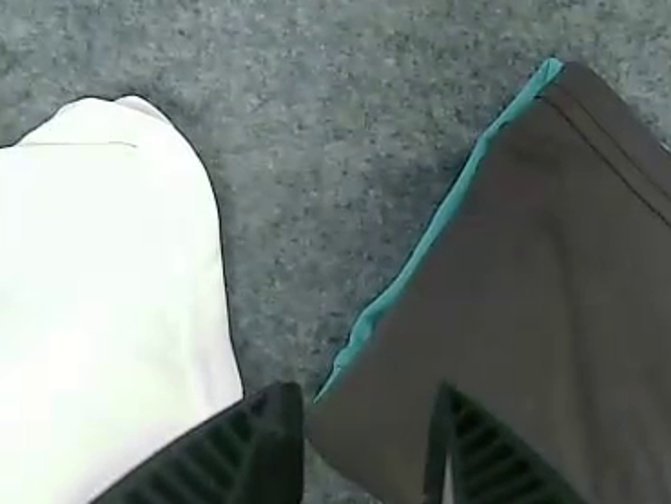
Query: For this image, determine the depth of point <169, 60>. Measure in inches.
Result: 11.9
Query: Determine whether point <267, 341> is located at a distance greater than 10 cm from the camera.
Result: Yes.
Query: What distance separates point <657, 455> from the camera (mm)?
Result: 285
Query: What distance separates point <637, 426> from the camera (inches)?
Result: 11.3
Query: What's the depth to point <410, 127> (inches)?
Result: 12.4
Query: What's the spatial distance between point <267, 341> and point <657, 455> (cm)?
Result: 14.5
